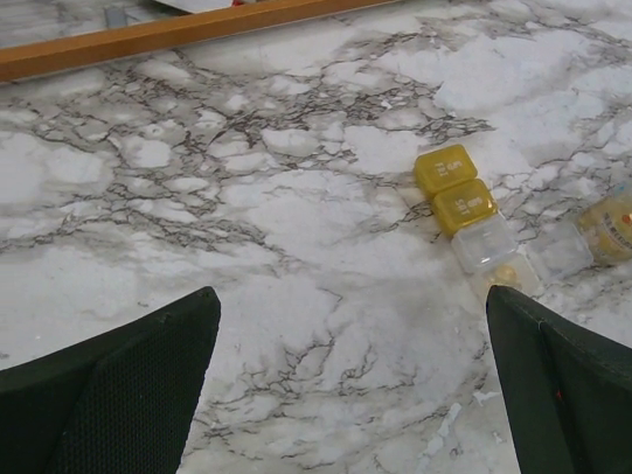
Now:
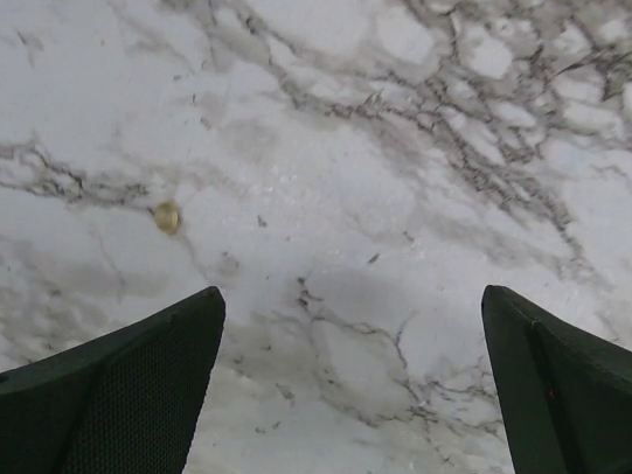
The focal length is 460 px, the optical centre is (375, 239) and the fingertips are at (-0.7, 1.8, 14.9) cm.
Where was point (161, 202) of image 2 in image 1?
out of view
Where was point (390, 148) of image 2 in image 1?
[99, 248]
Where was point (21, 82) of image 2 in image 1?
out of view
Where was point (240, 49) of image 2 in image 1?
out of view
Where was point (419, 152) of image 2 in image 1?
[124, 240]
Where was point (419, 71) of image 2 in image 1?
[99, 185]
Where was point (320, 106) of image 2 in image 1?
[23, 244]
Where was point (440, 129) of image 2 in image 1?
[135, 217]
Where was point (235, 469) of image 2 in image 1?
out of view
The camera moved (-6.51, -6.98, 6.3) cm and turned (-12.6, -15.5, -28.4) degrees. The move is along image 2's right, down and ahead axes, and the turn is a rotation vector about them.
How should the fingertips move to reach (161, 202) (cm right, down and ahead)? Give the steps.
Match in image 1: out of view, so can't triangulate
Depth by eye: about 21.1 cm
Right of the camera = (x - centre x) * depth / focal length = (161 - 375) * 21.1 / 460 = -9.8 cm
Down from the camera = (y - centre y) * depth / focal length = (202 - 239) * 21.1 / 460 = -1.7 cm
From the fingertips = (right, down, depth) - fingertips = (-9.8, -1.7, 21.1) - (-0.7, 1.8, 14.9) = (-9.1, -3.5, 6.2) cm
If I closed now, would that point be between the fingertips? no
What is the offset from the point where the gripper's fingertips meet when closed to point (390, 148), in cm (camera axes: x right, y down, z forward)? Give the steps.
Match in image 1: (99, 248)
Lens distortion: small
With the camera's turn undone = (99, 248) rotated by (12.6, 15.5, 28.4) degrees = (285, 57)
Shift in x = 285 - 390 = -105 px
Pixels from centre = 285 - 375 = -90 px
Depth = (focal length * move right - pixels from centre * move ahead) / shift = (460 * (-6.51) - (-90) * 6.3) / (-105) = (-2994.6 - (-567)) / (-105) = -2427.6 / (-105) = 23.1 cm
Right of the camera = (x - centre x) * depth / focal length = (390 - 375) * 23.1 / 460 = 0.8 cm
Down from the camera = (y - centre y) * depth / focal length = (148 - 239) * 23.1 / 460 = -4.6 cm
From the fingertips = (right, down, depth) - fingertips = (0.8, -4.6, 23.1) - (-0.7, 1.8, 14.9) = (1.5, -6.4, 8.2) cm
If I closed now, would that point be between the fingertips? no
